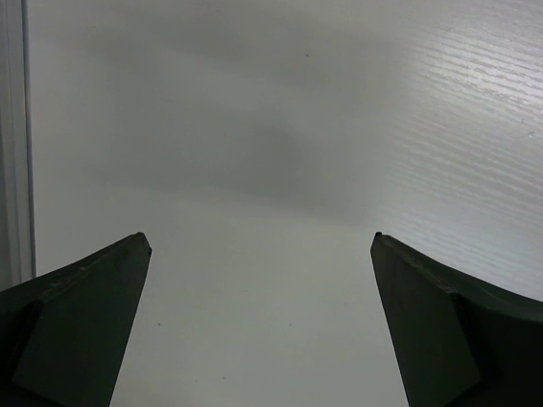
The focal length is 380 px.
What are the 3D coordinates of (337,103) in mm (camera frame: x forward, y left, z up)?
(195, -34, 52)

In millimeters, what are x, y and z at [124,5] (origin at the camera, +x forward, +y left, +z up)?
(196, 78, 105)

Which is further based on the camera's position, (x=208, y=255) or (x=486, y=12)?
(x=208, y=255)

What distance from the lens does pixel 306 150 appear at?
20.9 cm

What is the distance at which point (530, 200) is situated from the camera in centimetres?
19.5

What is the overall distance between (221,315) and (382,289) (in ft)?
0.565

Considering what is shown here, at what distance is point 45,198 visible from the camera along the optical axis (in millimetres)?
266

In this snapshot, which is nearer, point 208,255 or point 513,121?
point 513,121

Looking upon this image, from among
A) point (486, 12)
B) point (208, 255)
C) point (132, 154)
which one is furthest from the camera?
point (208, 255)

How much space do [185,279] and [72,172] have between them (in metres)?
0.106

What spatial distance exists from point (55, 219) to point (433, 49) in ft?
0.877

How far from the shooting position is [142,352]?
12.50 inches

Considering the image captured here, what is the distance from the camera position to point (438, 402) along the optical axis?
9.0 cm

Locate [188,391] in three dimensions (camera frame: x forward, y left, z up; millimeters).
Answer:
(327, 72, -162)

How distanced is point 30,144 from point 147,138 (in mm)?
88

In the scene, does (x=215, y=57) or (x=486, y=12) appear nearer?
(x=486, y=12)

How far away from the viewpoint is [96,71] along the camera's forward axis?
0.215 meters

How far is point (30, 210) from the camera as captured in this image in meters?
0.275

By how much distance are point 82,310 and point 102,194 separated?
6.73 inches

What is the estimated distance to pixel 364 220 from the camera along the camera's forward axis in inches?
8.69

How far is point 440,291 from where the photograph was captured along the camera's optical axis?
8.7cm

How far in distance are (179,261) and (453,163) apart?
185 mm

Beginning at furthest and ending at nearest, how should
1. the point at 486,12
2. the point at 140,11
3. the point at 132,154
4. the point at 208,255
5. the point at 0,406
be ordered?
1. the point at 208,255
2. the point at 132,154
3. the point at 140,11
4. the point at 486,12
5. the point at 0,406
